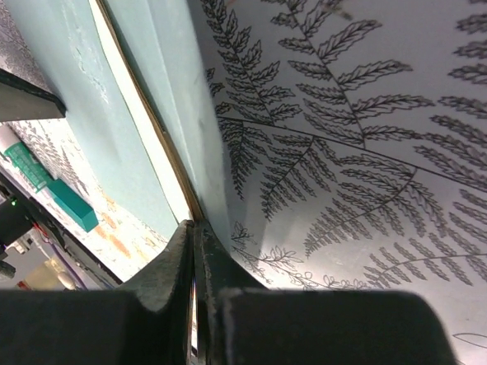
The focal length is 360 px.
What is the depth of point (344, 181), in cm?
9.3
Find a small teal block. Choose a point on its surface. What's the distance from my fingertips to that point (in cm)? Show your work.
Where the fingertips would meet: pixel (195, 227), depth ≈ 14.9 cm
Small teal block: pixel (73, 204), depth ≈ 30.3 cm
Ahead = object depth - fingertip depth = 30.3 - 14.9 = 15.4 cm
Right of the fingertips ≈ -10.4 cm
Down from the fingertips ≈ 0.0 cm
Distance = sqrt(ahead^2 + right^2 + down^2) = sqrt(15.4^2 + (-10.4)^2 + 0.0^2) = 18.6 cm
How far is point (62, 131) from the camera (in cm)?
23.0
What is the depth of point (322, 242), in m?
0.115
